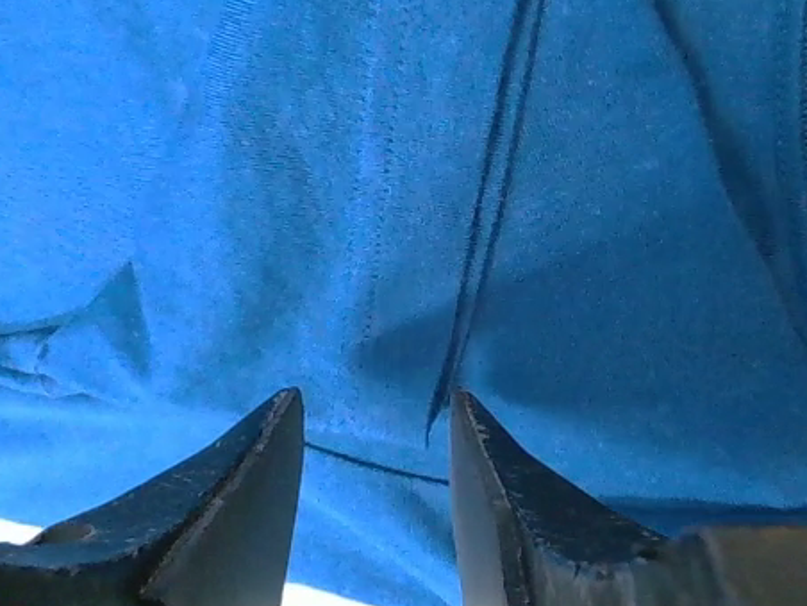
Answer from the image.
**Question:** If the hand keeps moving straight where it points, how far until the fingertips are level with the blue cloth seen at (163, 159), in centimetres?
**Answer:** 5.8 centimetres

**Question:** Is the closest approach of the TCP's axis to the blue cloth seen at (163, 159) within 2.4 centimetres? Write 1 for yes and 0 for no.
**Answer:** 0

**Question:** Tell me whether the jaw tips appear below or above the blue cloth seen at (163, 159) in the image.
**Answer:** below

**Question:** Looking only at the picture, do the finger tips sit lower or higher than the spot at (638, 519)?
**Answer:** higher

